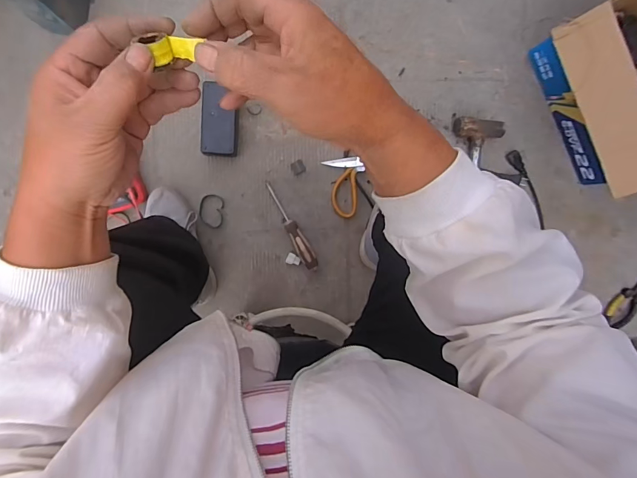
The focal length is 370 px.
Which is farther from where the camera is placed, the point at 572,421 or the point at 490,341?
the point at 490,341

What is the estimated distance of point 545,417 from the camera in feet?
0.71

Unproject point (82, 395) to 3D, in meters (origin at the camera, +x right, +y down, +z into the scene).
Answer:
(-0.159, 0.104, 0.249)

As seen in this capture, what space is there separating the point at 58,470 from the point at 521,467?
0.24 meters

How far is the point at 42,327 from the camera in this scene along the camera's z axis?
229mm

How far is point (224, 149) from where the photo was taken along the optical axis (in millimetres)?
716

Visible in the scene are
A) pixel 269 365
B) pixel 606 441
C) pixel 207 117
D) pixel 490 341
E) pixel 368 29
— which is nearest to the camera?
pixel 606 441

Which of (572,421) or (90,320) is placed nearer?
(572,421)

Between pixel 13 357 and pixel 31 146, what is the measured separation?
0.13 meters

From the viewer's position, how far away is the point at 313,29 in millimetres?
196

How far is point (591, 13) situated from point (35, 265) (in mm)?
833

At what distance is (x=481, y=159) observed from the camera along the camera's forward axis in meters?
0.81

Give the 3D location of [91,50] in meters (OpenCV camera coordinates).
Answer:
(-0.138, -0.114, 0.212)

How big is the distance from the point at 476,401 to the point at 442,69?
0.74 meters

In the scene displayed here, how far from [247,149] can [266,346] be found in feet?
1.45

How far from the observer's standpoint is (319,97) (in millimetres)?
195

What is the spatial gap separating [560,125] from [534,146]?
0.06 metres

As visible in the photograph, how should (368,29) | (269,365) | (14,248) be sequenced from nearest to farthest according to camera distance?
1. (14,248)
2. (269,365)
3. (368,29)

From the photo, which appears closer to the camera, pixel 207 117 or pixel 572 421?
pixel 572 421

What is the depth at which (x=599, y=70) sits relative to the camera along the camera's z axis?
2.025ft

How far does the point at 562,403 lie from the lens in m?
0.22

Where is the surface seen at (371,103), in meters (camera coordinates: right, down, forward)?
(0.029, -0.076, 0.205)

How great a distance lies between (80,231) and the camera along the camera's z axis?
0.793 ft
